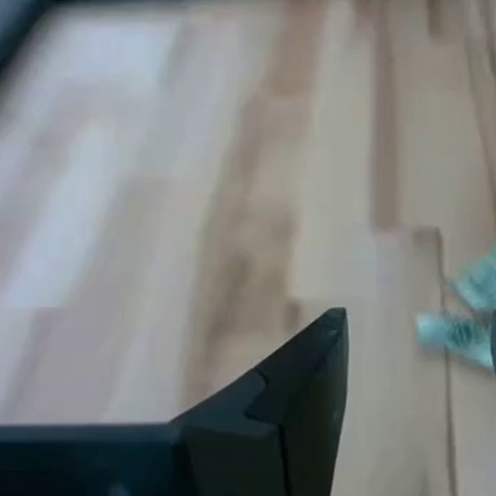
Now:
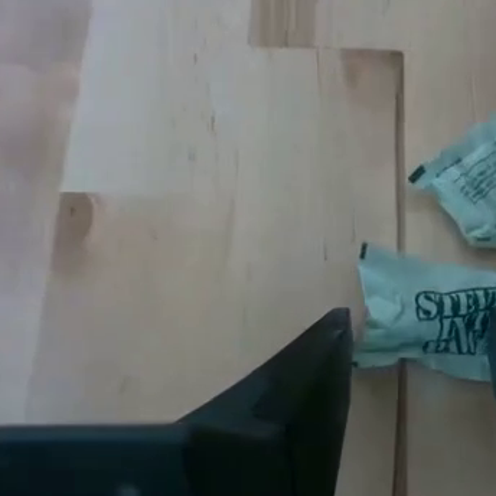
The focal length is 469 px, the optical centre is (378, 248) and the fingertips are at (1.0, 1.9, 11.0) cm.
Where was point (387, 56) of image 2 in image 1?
[432, 232]
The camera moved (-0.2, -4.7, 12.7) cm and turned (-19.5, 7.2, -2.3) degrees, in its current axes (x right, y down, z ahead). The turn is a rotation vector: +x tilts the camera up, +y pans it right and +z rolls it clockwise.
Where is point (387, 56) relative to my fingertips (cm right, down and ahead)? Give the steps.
Same point in image 1: (432, 232)
Lens distortion: small
With the camera's turn undone = (432, 232) rotated by (19.5, -7.2, 2.3) degrees = (378, 65)
Disparity in x = 378 - 387 = -9 px, too small to triangulate
Depth by eye ≈ 13.0 cm
Right of the camera = (x - centre x) * depth / focal length = (387 - 378) * 13.0 / 469 = 0.2 cm
Down from the camera = (y - centre y) * depth / focal length = (56 - 248) * 13.0 / 469 = -5.3 cm
From the fingertips = (right, down, depth) - fingertips = (0.2, -5.3, 13.0) - (1.0, 1.9, 11.0) = (-0.8, -7.2, 2.0) cm
Is that point where the fingertips would close? no
